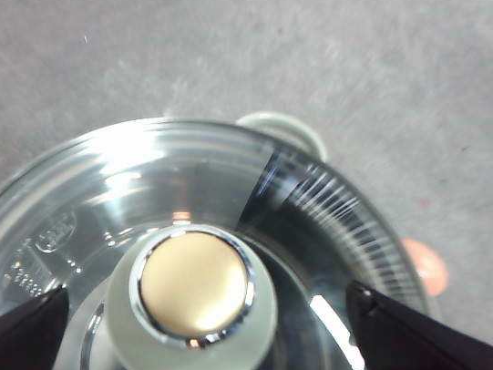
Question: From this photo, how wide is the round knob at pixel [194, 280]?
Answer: 3.9 cm

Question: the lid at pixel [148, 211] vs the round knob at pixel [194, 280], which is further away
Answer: the lid

